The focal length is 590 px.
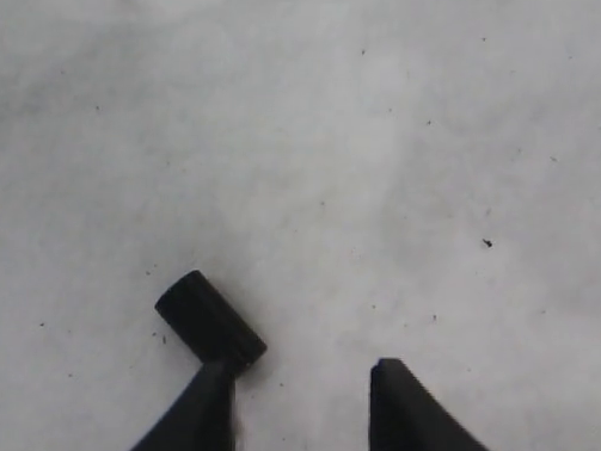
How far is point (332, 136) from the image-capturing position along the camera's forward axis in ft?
0.667

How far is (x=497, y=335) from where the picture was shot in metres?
0.194

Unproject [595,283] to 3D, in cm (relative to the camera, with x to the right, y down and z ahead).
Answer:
(10.0, 2.0, 20.0)

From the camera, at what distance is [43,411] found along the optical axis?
0.592 ft

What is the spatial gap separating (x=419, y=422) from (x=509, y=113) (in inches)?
5.90

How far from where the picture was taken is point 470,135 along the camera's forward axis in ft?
0.678

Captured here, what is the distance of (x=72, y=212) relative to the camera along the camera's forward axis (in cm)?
19.2

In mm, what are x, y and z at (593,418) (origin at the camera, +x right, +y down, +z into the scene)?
(95, 63, 191)

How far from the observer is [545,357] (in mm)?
194

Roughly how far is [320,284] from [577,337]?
88mm

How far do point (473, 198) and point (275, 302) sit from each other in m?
0.077

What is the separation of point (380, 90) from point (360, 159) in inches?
1.06

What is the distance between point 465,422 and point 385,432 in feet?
0.331

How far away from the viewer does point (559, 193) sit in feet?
0.672

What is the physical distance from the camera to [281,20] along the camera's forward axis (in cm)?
21.0

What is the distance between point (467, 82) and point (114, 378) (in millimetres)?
156

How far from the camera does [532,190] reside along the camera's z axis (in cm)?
20.4

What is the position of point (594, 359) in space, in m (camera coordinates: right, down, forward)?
(0.097, 0.045, 0.195)
